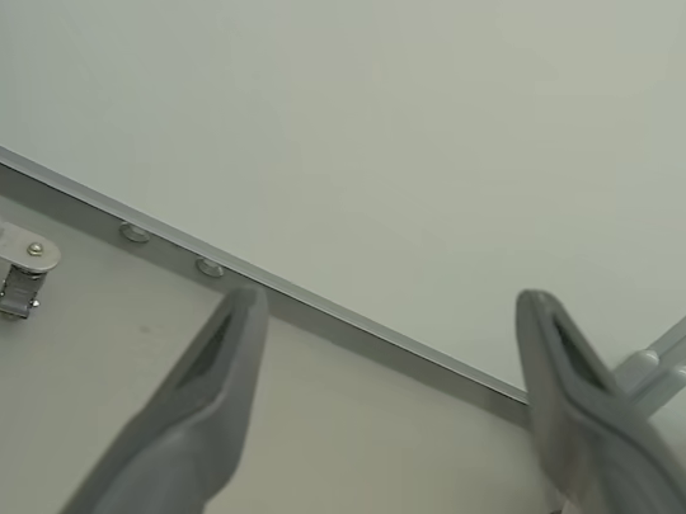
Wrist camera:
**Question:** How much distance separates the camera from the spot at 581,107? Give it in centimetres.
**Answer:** 66.7 centimetres

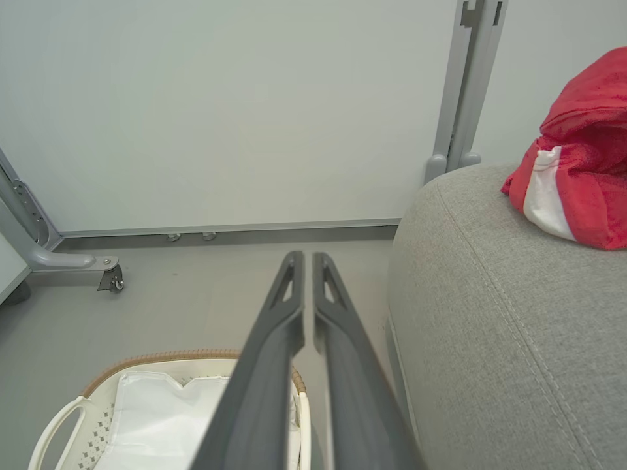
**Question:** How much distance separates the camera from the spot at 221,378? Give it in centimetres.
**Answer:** 45.6 centimetres

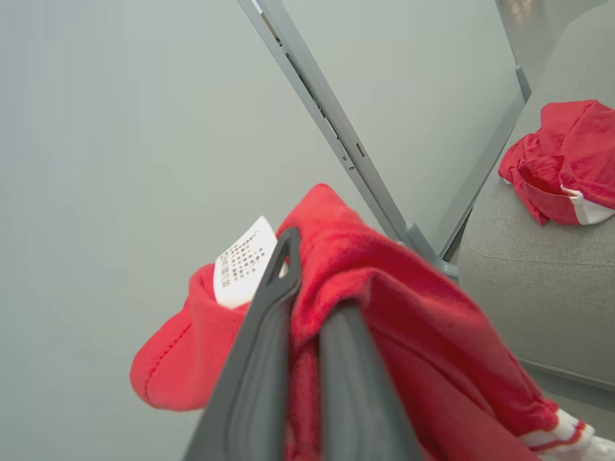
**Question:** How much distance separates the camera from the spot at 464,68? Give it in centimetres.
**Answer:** 101.1 centimetres

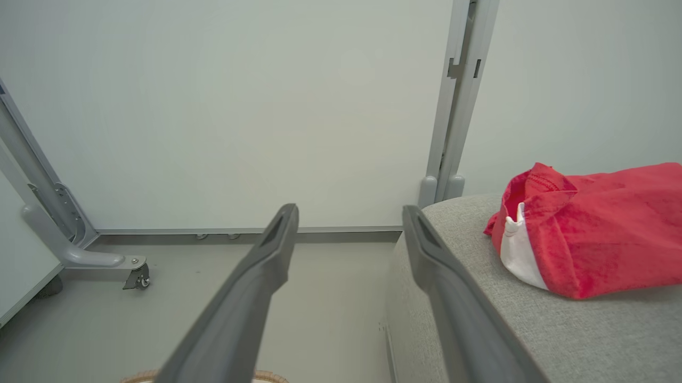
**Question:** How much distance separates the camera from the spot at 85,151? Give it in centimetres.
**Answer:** 64.0 centimetres

